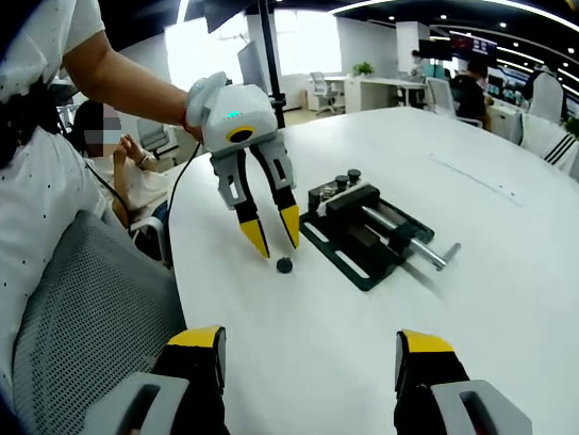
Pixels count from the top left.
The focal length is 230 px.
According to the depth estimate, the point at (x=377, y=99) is 11.8 feet from the camera.
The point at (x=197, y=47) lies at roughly 10.0 feet from the camera.
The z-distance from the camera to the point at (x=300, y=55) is 13.3 feet.
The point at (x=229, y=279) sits 0.9 feet from the camera.
